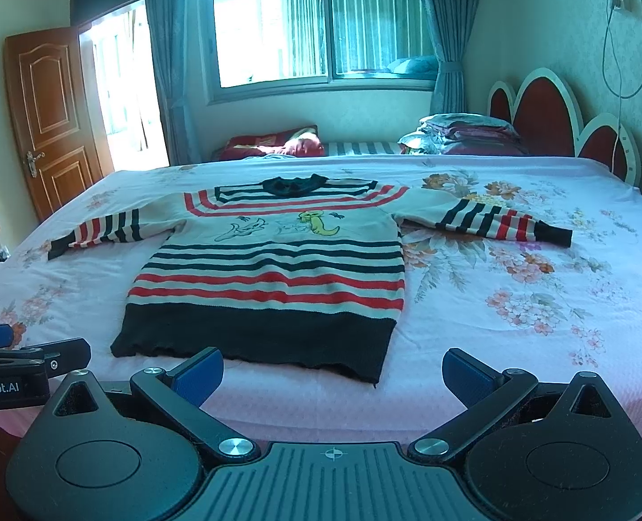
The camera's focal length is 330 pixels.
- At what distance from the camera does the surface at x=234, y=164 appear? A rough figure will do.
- 1.01 m or so.
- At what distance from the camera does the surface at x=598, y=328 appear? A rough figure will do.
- 0.34 m or so.
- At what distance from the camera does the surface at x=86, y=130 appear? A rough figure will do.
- 2.17 m or so.
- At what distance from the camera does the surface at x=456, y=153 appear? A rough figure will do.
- 1.29 m or so.
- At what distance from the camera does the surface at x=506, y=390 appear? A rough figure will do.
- 0.07 m or so.
